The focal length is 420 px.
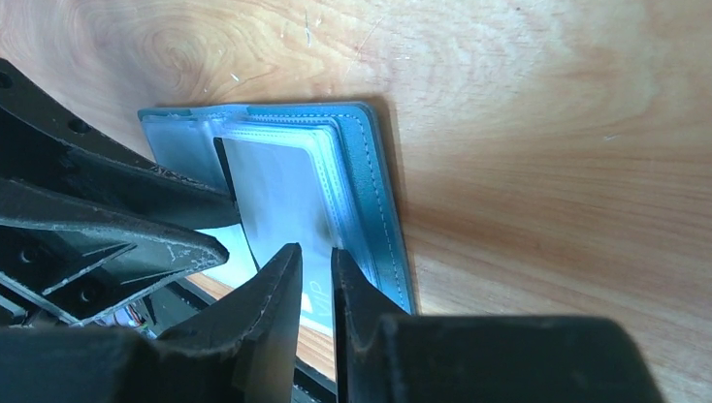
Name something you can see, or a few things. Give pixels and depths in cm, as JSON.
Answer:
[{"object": "card holder", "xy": [378, 206], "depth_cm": 12.9}]

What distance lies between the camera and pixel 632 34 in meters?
0.076

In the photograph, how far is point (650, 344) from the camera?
10.0 cm

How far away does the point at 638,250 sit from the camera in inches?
3.64

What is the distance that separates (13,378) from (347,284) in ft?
0.251

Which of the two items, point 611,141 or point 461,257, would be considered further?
point 461,257

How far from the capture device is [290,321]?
120mm

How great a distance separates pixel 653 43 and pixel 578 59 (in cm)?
1.2

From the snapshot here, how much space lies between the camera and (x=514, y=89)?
93mm

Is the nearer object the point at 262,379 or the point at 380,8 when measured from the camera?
the point at 262,379

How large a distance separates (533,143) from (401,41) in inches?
1.60

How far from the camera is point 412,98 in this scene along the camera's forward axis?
0.111 metres

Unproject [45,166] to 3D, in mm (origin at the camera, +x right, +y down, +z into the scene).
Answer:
(-129, -15, 164)

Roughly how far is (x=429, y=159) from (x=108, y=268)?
0.147m

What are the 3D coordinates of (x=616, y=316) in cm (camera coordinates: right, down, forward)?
(6.2, 2.8, 10.2)

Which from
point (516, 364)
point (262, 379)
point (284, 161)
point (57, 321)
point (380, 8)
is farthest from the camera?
point (57, 321)

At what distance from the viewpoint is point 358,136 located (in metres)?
0.120

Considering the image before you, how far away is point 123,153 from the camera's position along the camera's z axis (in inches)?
6.80
